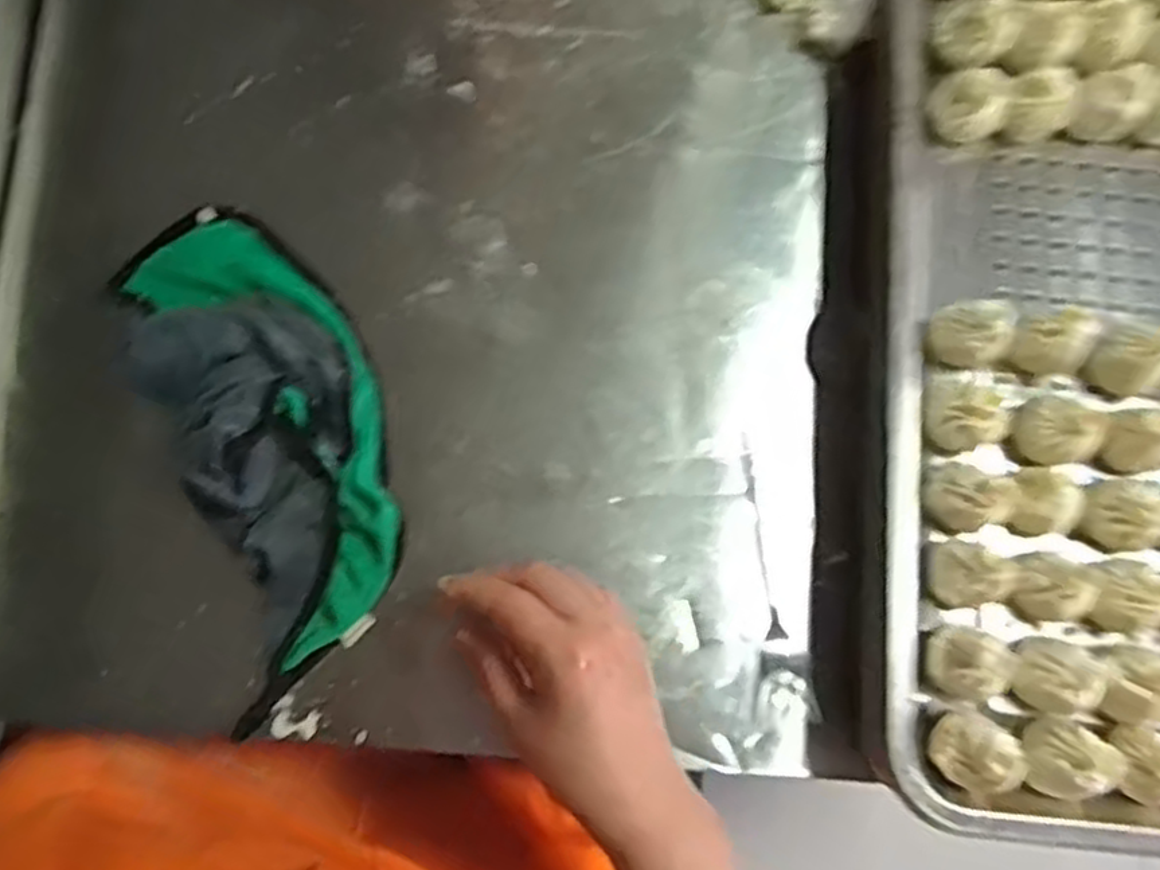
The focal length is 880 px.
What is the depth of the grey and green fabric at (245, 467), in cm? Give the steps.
Edge pixels: (201, 206), (329, 650)
True size ≈ 26.5 cm
Size in the image = √((329 − 201)² + (650 − 206)²) = 462 px
Depth = focal length × true size / size in the image = 880 × 26.5 / 462 = 50.5 cm
